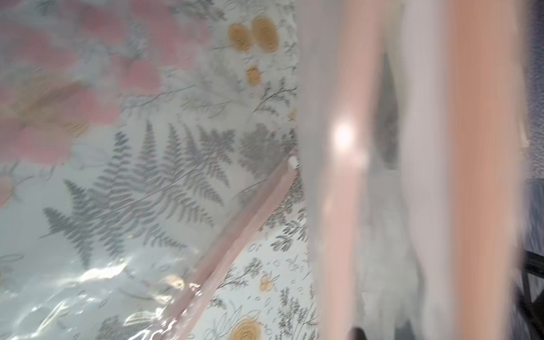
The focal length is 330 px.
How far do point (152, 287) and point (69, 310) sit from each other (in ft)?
0.167

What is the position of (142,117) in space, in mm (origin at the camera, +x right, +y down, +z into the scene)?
(-96, -40, 282)

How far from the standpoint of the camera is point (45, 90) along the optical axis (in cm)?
24.3

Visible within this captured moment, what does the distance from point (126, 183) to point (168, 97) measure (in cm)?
7.4

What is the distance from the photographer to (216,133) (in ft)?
1.076

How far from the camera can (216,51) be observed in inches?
13.10

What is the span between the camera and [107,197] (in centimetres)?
26.4

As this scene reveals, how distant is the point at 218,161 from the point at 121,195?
0.086 m

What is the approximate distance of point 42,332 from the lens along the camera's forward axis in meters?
0.235

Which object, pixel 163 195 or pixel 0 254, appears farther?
pixel 163 195

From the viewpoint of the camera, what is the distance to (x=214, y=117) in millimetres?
327

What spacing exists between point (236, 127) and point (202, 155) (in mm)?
47

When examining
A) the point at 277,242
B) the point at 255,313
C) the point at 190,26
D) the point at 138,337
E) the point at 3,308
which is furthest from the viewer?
the point at 277,242

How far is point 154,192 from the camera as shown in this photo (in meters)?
0.285

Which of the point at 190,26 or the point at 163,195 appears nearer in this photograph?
the point at 163,195

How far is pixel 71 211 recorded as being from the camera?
24.9cm

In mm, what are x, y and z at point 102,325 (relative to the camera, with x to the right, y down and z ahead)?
(-110, 97, 256)

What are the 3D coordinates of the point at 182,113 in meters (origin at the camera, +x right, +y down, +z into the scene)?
(-0.073, -0.047, 0.305)

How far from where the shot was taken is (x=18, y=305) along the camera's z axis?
0.229 metres

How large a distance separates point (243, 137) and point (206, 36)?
0.313ft

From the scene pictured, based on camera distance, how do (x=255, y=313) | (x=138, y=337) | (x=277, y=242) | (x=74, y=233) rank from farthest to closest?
(x=277, y=242)
(x=255, y=313)
(x=138, y=337)
(x=74, y=233)

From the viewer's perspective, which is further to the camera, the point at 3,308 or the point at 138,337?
the point at 138,337

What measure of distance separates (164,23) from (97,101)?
8.6cm
